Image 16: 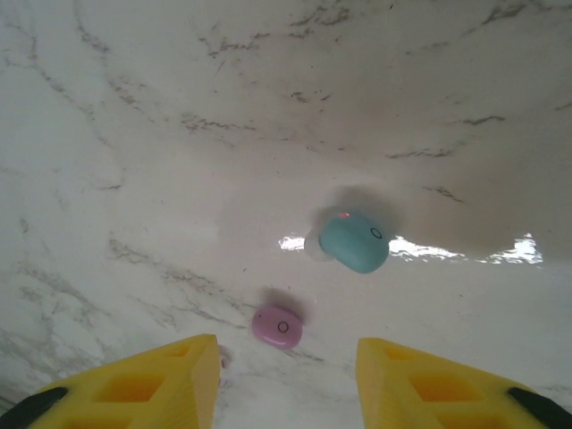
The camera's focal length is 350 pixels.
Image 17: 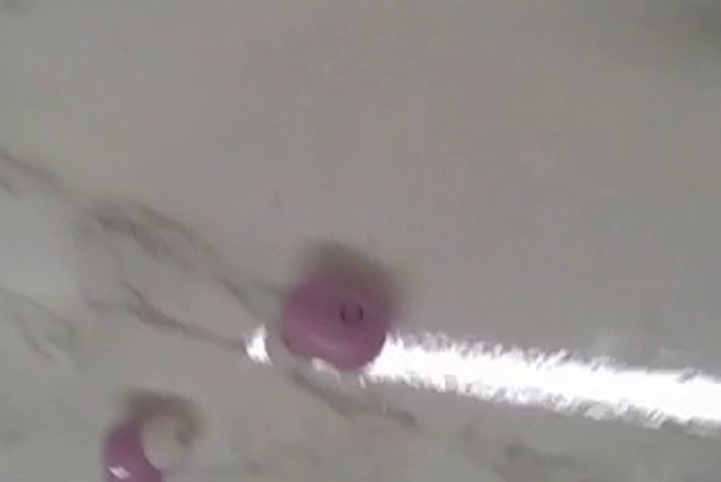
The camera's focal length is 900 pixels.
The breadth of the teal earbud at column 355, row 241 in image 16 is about 2 cm.
